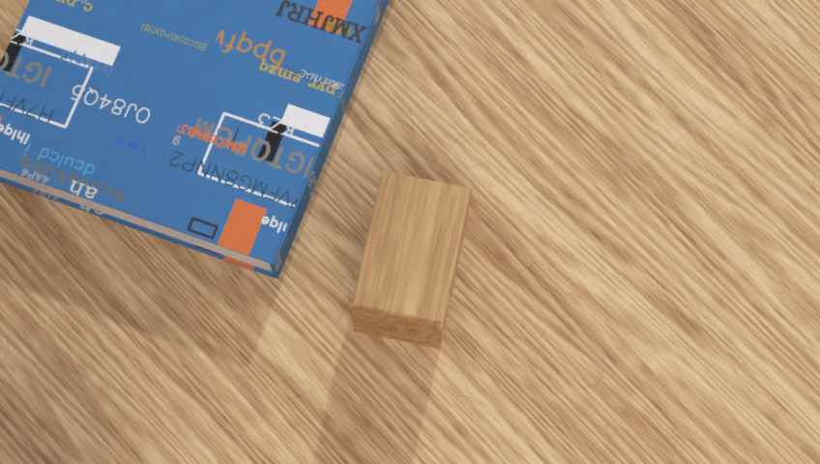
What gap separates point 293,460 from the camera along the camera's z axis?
677 mm

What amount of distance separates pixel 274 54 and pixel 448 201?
11.1 cm

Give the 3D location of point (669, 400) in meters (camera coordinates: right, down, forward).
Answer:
(0.113, 0.073, 0.685)

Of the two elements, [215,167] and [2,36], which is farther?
[2,36]

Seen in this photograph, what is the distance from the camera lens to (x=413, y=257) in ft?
2.149

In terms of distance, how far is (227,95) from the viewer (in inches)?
27.56

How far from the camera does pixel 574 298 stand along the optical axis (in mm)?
699

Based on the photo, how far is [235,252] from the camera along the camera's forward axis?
691 millimetres

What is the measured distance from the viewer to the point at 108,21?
0.710 m

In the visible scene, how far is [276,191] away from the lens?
2.253ft

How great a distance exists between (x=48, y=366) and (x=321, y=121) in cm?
16.0

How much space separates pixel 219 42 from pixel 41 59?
0.080 meters

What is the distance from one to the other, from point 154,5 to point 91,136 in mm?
68

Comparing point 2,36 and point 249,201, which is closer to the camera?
point 249,201

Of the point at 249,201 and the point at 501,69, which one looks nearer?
the point at 249,201

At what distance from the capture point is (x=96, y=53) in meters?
0.705

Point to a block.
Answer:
[410, 259]

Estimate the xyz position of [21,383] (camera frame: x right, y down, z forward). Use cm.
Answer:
(-16.9, 6.6, 68.6)
